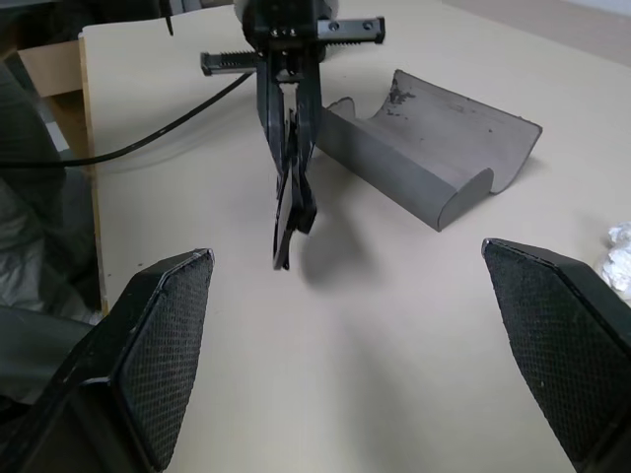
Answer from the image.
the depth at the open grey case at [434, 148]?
328 mm
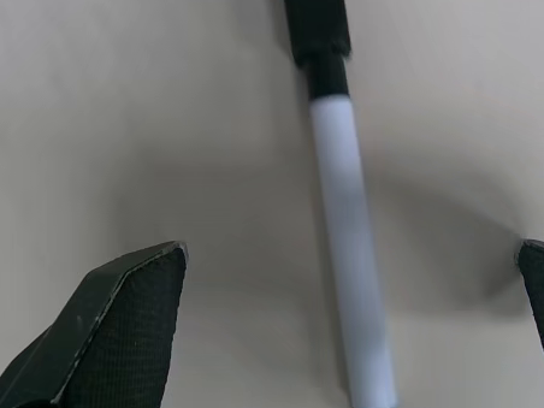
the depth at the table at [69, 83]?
116 mm
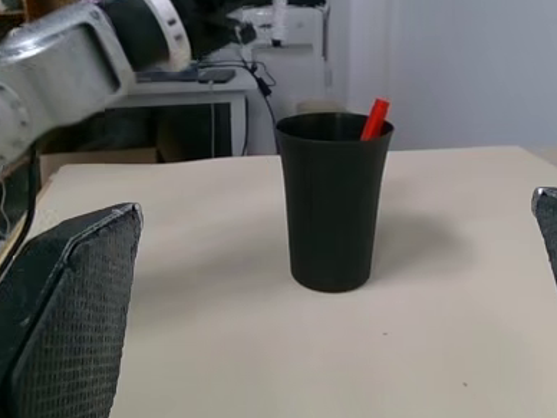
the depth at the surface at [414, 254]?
451 mm
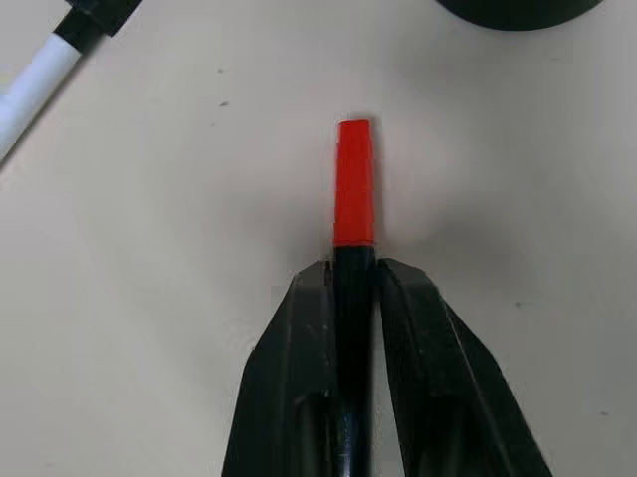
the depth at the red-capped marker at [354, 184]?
103 mm
